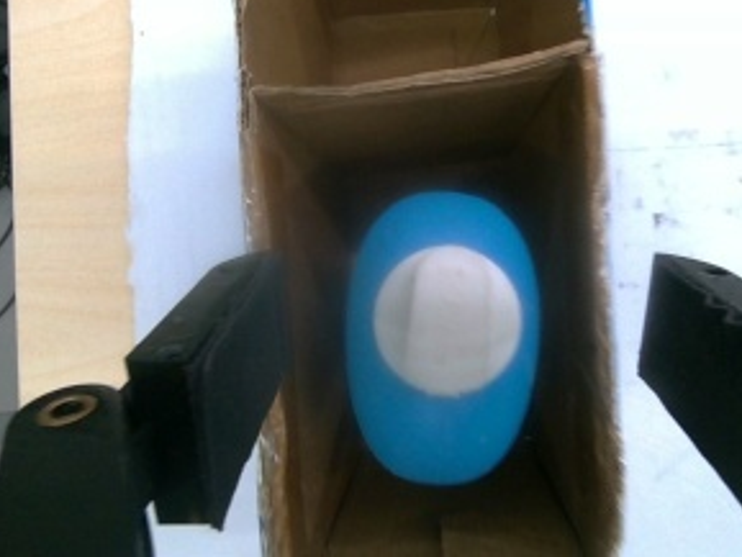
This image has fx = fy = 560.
**Question:** How far from the cardboard box at x=437, y=11 is the white cap at x=448, y=306 in centimetres?
**Answer:** 24.3 cm

**Question:** Does the white cap stretch wider than 8 cm? Reply YES or NO.
**Answer:** NO

**Question:** As seen in the photo, which lies farther from the camera: the white cap or the cardboard box?
**Answer:** the cardboard box

